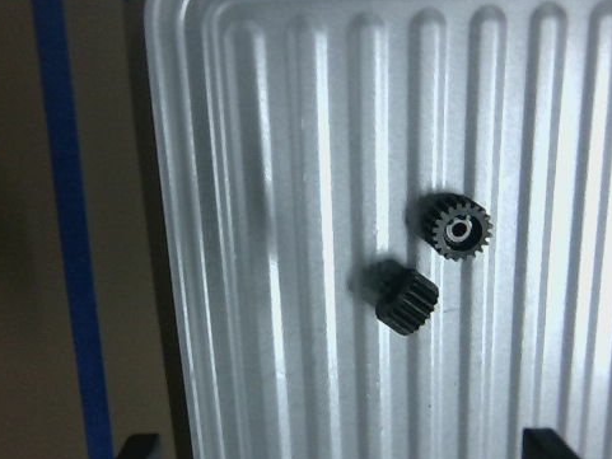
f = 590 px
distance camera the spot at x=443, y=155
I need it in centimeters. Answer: 20.8 cm
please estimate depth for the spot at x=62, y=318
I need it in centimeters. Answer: 21.5 cm
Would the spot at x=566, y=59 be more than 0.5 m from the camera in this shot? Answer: Nope
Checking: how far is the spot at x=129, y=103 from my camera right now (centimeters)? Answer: 19.7 cm
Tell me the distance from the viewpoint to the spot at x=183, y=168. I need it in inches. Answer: 8.0 in
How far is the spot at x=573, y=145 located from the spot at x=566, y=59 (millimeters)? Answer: 30 mm
